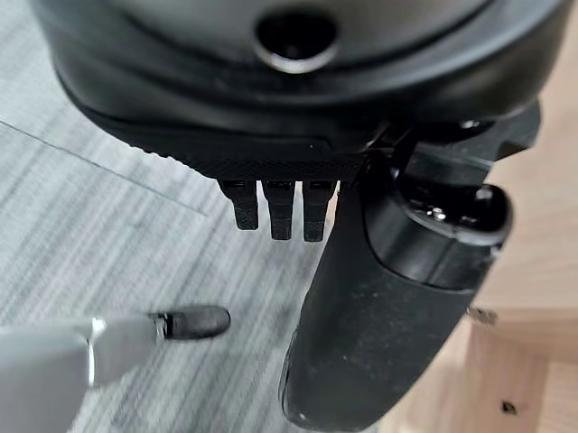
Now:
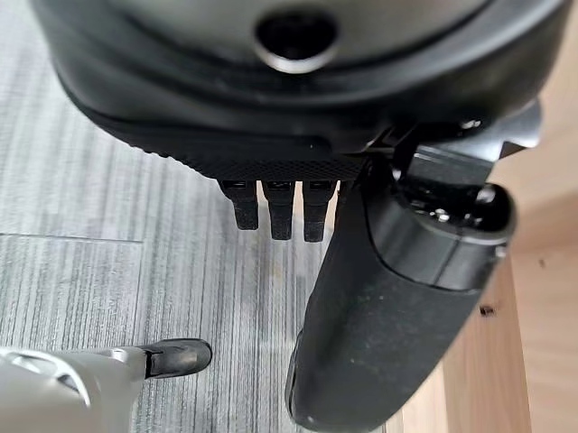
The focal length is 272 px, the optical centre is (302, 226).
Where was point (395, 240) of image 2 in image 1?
on the gripper
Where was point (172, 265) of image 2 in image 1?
[226, 245]
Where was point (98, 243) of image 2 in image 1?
[174, 202]
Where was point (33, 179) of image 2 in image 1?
hidden
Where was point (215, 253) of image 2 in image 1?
[265, 249]
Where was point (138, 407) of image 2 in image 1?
[149, 362]
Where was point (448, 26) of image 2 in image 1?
on the gripper
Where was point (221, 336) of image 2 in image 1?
[243, 327]
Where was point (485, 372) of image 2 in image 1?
out of view
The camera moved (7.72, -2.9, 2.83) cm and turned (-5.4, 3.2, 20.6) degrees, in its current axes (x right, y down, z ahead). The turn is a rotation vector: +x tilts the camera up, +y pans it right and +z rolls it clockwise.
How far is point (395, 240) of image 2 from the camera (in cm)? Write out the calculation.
Same point in image 1: it moves with the camera, so can't triangulate
Estimated depth: about 5.2 cm
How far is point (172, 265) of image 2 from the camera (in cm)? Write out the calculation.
Same point in image 1: (226, 245)
Lens distortion: small
With the camera's turn undone = (226, 245) rotated by (5.4, -3.2, -20.6) degrees = (217, 248)
Shift in x = 217 - 172 = 45 px
Pixels from centre = 217 - 302 = -85 px
Depth = (focal length * move right - pixels from centre * move ahead) / shift = (272 * 7.72 - (-85) * 2.83) / 45 = (2099.84 - (-240.55)) / 45 = 2340.39 / 45 = 52.0 cm
